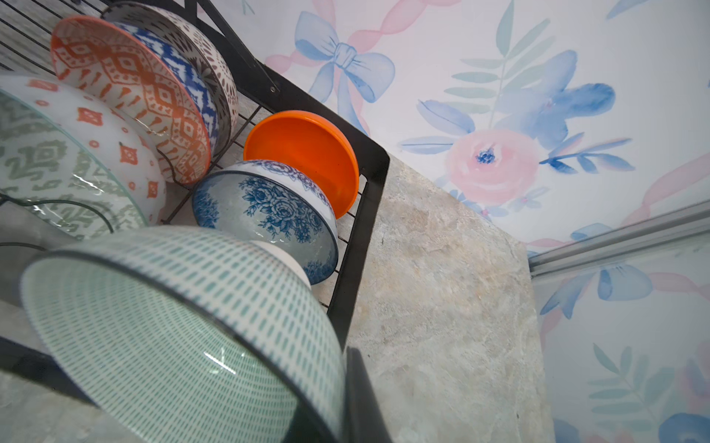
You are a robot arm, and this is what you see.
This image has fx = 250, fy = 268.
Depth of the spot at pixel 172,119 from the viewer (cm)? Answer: 24.2 centimeters
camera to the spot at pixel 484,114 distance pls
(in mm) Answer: 340 millimeters
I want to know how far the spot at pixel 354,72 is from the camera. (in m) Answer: 0.352 meters
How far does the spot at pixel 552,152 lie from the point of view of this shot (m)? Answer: 0.349 meters
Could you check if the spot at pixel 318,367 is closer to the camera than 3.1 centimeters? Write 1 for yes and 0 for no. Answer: 0
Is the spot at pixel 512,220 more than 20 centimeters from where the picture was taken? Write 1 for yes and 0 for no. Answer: 1
